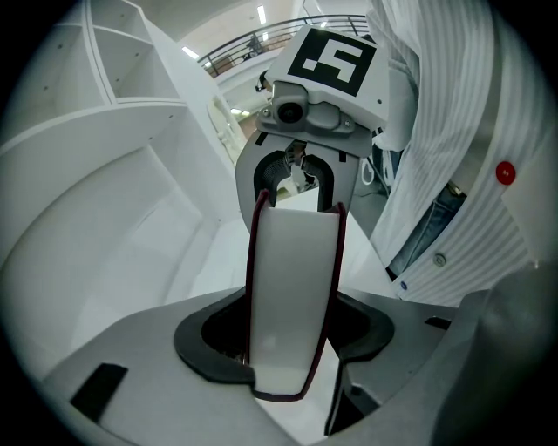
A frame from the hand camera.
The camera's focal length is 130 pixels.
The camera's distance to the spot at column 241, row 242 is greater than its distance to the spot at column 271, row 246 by 447 mm.
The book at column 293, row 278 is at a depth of 62 mm.
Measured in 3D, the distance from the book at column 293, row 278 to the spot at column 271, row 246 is 19 mm.
